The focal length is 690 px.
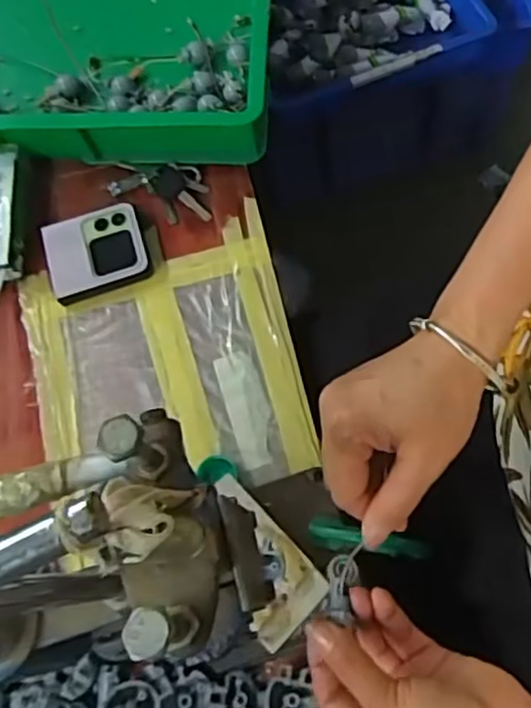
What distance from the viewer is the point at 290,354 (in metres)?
0.62

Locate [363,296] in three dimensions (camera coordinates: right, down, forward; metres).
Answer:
(0.208, -0.125, 1.443)

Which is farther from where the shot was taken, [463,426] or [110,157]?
[110,157]

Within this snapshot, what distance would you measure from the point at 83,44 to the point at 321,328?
789 millimetres

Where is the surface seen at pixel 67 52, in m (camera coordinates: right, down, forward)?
(-0.224, -0.340, 0.755)

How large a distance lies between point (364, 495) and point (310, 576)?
16.2cm

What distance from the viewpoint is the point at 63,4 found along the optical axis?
0.78 metres

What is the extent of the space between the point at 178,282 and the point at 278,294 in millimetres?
95

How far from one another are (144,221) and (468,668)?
46.7cm

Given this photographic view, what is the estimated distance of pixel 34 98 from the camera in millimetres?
743

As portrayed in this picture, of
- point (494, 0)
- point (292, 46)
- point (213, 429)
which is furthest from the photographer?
point (494, 0)

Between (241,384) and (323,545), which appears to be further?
(241,384)

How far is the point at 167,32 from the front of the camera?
2.464 feet

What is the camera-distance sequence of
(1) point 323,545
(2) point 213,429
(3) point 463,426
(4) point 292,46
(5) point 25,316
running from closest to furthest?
1. (3) point 463,426
2. (1) point 323,545
3. (2) point 213,429
4. (5) point 25,316
5. (4) point 292,46

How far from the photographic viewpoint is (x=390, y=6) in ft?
3.41

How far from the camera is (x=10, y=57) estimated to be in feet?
2.56

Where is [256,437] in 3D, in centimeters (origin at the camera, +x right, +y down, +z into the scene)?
(-0.6, 6.7, 59.7)

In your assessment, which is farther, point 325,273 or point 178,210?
point 325,273

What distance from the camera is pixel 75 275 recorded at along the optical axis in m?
0.64

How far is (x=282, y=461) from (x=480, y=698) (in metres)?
0.26

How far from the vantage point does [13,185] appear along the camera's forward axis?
683 millimetres

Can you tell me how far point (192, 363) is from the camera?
628mm

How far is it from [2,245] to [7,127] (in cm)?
11.2
